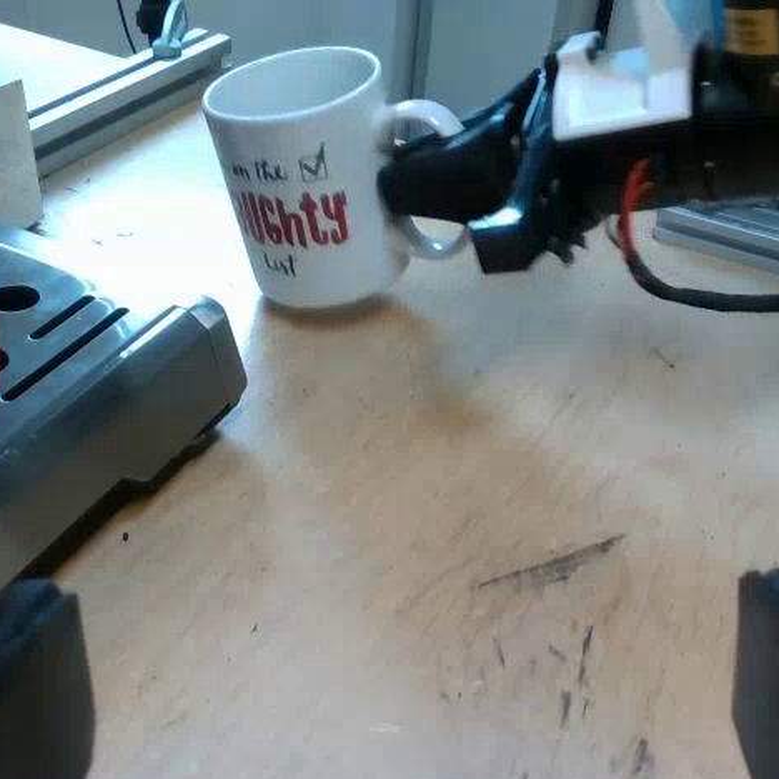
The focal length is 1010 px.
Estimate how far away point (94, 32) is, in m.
1.32
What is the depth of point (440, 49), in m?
1.36
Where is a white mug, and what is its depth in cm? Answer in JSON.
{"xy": [300, 120], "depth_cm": 41.0}
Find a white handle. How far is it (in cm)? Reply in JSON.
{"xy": [425, 112], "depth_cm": 42.8}
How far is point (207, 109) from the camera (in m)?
0.43
